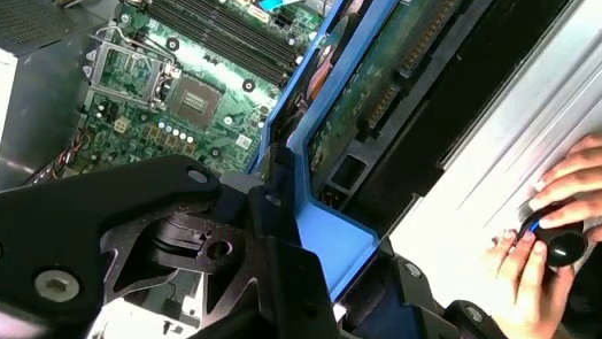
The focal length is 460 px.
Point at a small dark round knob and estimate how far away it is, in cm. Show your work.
Pixel: (566, 240)
Edge pixels: (532, 213), (580, 258)
Size in the image = √((580 - 532)² + (258 - 213)²) = 66 px
Real size ≈ 6.5 cm
Distance from the camera = focal length × real size / size in the image = 460 × 6.5 / 66 = 45.3 cm
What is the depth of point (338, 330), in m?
0.082
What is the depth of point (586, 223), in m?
0.462
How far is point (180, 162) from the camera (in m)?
0.111
